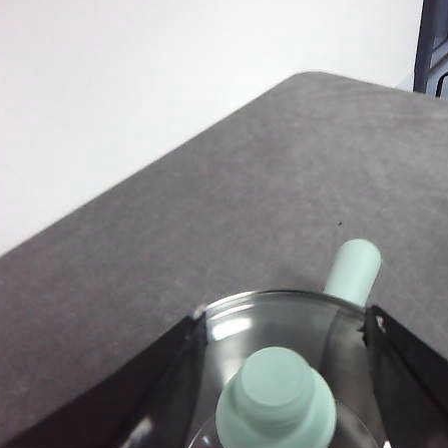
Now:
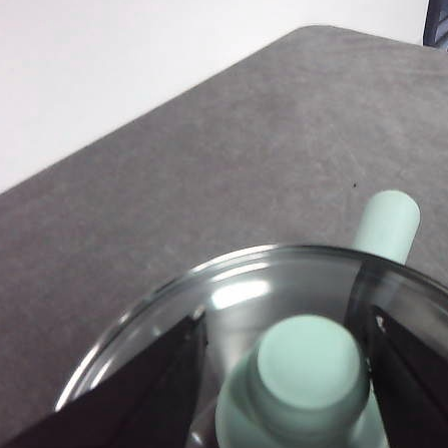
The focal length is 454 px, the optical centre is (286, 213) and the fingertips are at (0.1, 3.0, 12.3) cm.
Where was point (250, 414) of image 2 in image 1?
[237, 412]
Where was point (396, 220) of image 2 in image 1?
[359, 266]
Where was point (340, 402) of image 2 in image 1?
[294, 401]
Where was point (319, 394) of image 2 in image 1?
[280, 397]
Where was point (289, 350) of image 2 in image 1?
[261, 370]
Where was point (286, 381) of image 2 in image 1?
[258, 390]
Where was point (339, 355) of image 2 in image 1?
[294, 372]
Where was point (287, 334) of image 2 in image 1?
[259, 359]
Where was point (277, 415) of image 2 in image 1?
[252, 411]
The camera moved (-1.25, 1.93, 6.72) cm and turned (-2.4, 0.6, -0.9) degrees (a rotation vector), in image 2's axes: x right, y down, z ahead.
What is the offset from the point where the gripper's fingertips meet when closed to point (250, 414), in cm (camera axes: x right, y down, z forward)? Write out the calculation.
In image 1: (237, 412)
Lens distortion: small
With the camera's turn undone = (237, 412) rotated by (2.4, -0.6, 0.9) degrees = (230, 389)
Disparity in y = 389 - 414 = -25 px
Pixels from centre = 389 - 213 = 176 px
Depth = (focal length · move down - pixels from centre · move ahead) / disparity = (454 · 1.93 - 176 · 6.72) / (-25) = (876.22 - 1182.72) / (-25) = -306.5 / (-25) = 12.3 cm
Right of the camera = (x - centre x) · depth / focal length = (250 - 286) · 12.3 / 454 = -1.0 cm
Down from the camera = (y - centre y) · depth / focal length = (414 - 213) · 12.3 / 454 = 5.4 cm
From the fingertips = (right, down, depth) - fingertips = (-1.0, 5.4, 12.3) - (0.1, 3.0, 12.3) = (-1.1, 2.4, 0.0) cm
Between the fingers? no
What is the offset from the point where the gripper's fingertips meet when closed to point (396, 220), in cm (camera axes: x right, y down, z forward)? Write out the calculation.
In image 1: (359, 266)
Lens distortion: small
With the camera's turn undone = (359, 266) rotated by (2.4, -0.6, 0.9) degrees = (353, 248)
Disparity in x = 353 - 396 = -43 px
Pixels from centre = 353 - 286 = 67 px
Depth = (focal length · move right - pixels from centre · move ahead) / disparity = (454 · (-1.25) - 67 · 6.72) / (-43) = (-567.5 - 450.24) / (-43) = -1017.74 / (-43) = 23.7 cm
Right of the camera = (x - centre x) · depth / focal length = (396 - 286) · 23.7 / 454 = 5.7 cm
Down from the camera = (y - centre y) · depth / focal length = (220 - 213) · 23.7 / 454 = 0.4 cm
From the fingertips = (right, down, depth) - fingertips = (5.7, 0.4, 23.7) - (0.1, 3.0, 12.3) = (5.6, -2.6, 11.4) cm
Between the fingers? no
